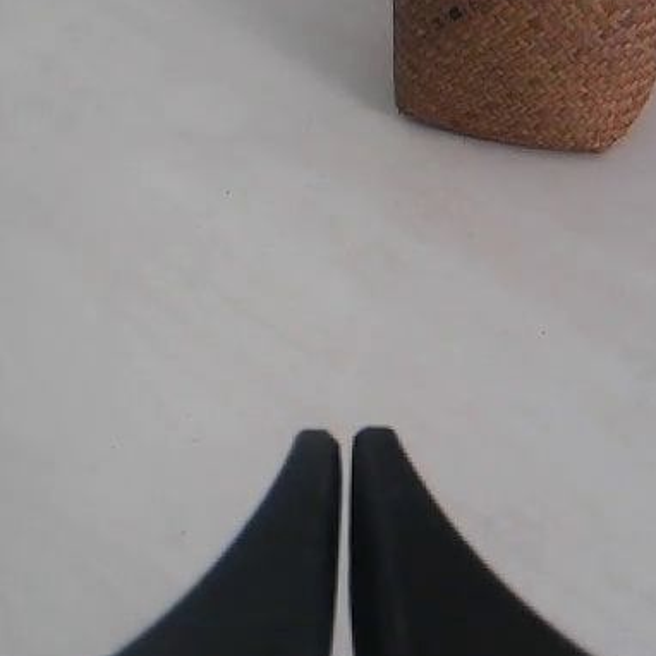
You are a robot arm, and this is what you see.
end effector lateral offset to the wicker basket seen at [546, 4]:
11.7 centimeters right.
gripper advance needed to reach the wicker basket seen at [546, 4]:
40.9 centimeters.
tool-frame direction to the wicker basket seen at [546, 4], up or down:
Up.
